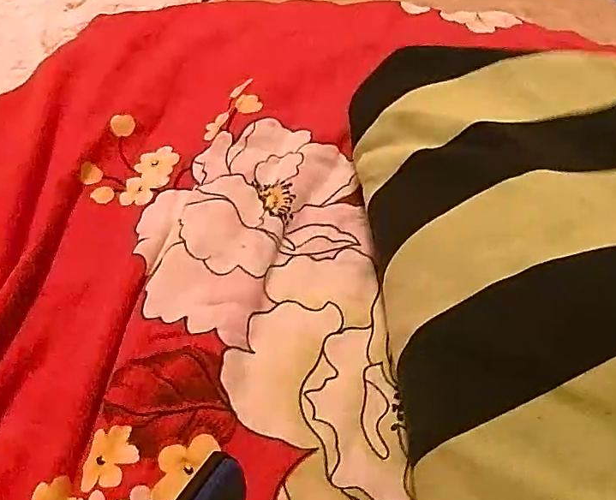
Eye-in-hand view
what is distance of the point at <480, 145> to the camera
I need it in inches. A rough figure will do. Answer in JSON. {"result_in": 8}
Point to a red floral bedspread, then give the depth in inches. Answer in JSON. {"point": [43, 252], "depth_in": 10}
